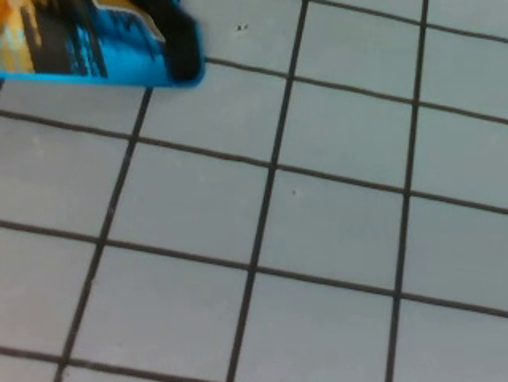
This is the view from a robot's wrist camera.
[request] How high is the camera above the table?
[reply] 290 mm.
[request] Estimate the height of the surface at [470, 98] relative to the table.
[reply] 0 mm.
